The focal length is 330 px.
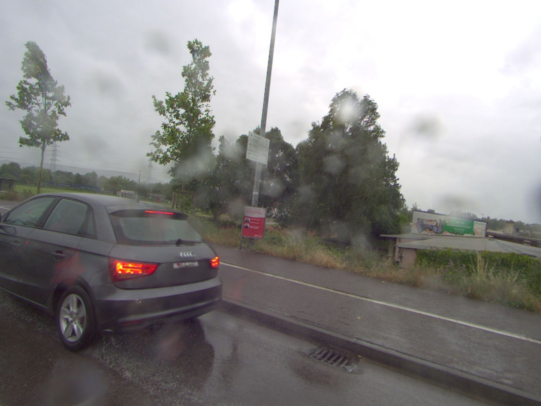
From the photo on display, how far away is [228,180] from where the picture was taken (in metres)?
42.5

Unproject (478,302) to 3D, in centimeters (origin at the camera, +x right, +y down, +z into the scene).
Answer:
(417, 192, 656)

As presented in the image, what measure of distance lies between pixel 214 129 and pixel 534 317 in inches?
420

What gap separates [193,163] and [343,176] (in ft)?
79.4

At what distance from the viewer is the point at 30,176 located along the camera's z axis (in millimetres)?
23547

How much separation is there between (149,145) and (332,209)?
26.0 m

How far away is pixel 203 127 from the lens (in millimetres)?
12417

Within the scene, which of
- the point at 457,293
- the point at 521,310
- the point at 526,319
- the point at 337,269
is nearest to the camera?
the point at 526,319

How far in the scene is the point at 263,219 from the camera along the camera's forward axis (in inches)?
389

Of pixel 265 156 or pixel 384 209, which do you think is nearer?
pixel 265 156

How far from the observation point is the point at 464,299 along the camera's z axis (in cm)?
678

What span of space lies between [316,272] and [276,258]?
1.59m

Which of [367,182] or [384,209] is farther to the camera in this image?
[384,209]

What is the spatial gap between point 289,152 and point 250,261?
1336 inches

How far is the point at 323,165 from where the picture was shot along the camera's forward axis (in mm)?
34225

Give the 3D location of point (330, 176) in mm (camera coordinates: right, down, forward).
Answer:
(6501, -2711, 35868)

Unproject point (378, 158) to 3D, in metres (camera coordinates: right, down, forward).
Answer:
(10.94, -4.31, 33.69)

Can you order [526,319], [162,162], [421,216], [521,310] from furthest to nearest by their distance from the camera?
[421,216]
[162,162]
[521,310]
[526,319]

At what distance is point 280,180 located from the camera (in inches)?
1638

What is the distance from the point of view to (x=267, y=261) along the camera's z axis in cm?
854

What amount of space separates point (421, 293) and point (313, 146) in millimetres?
27773

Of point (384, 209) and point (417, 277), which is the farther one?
point (384, 209)

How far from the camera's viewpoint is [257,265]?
25.4 ft
